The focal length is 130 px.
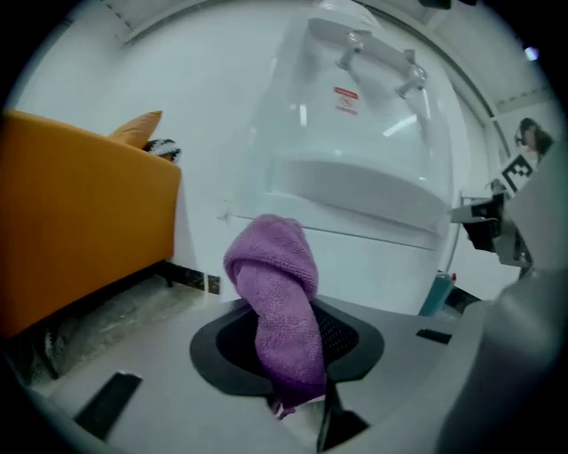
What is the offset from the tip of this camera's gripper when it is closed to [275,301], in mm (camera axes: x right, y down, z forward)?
(-13, -13, -41)

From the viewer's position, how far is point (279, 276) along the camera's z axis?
0.08 meters

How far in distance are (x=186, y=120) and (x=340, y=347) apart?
0.88m

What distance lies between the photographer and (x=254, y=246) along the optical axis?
3.15 inches

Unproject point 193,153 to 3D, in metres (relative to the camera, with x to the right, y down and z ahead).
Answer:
(-0.414, -0.341, 0.489)

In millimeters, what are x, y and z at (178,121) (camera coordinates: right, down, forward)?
(-527, -536, 454)

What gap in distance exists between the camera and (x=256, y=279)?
75mm

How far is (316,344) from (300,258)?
0.06 m

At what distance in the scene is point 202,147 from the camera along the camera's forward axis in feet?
1.59

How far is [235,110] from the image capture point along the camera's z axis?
45.1 cm

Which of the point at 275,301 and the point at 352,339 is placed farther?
the point at 275,301

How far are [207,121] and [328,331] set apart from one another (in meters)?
0.77

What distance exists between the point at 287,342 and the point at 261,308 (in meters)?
0.03

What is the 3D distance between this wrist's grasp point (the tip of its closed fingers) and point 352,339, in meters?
0.07

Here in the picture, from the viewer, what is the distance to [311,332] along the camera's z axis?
2.61 inches

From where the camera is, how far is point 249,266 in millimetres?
79

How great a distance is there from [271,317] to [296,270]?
31 millimetres

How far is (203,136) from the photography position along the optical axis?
47.4 centimetres

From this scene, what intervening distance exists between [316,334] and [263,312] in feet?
0.12

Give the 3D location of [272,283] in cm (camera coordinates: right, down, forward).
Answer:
(-0.7, 3.1, 7.4)

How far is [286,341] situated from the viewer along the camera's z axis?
0.206 ft
